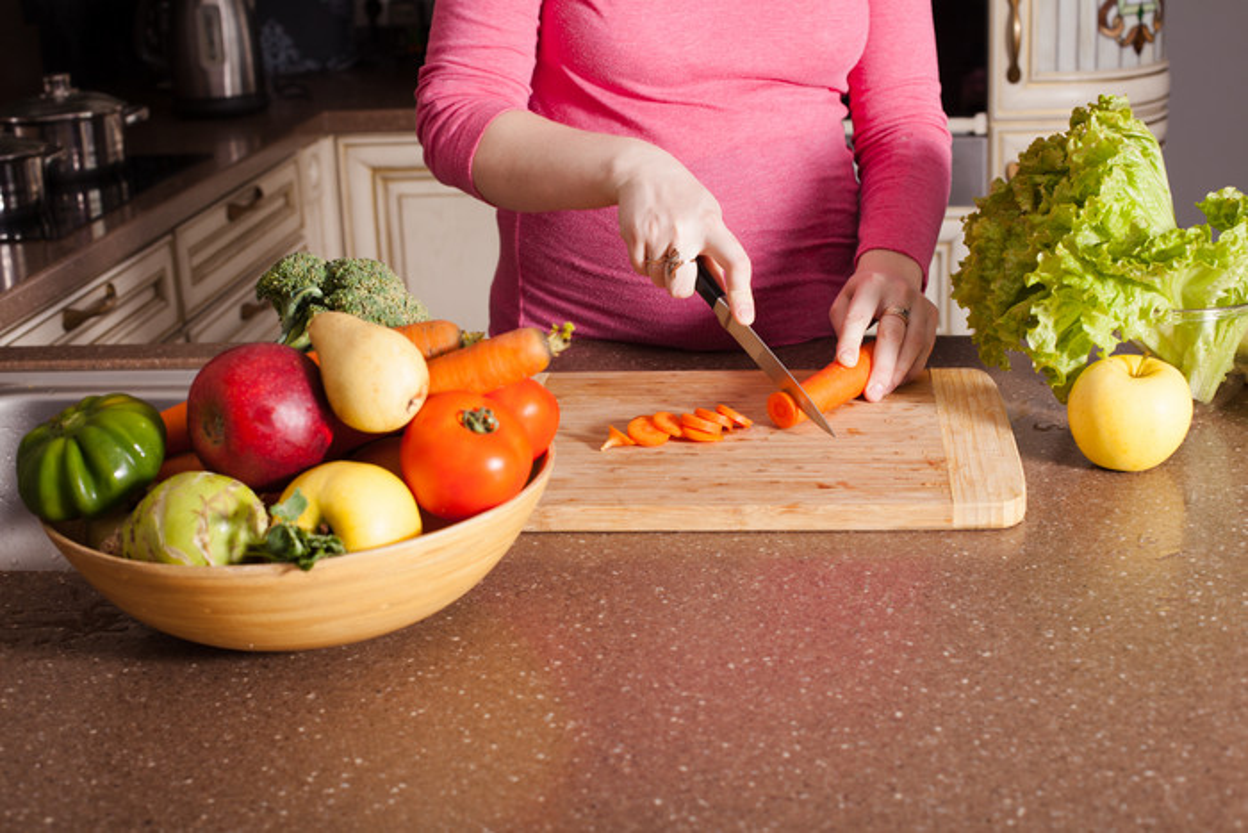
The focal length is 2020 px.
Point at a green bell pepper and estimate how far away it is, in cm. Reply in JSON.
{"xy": [90, 457], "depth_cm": 112.8}
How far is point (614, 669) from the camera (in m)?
1.135
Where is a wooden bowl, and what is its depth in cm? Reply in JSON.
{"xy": [316, 589], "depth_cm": 108.3}
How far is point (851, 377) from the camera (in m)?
1.502
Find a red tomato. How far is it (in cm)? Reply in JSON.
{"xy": [464, 455], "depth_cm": 111.6}
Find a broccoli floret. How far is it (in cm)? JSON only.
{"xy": [336, 293], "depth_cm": 135.1}
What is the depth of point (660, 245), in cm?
139.9
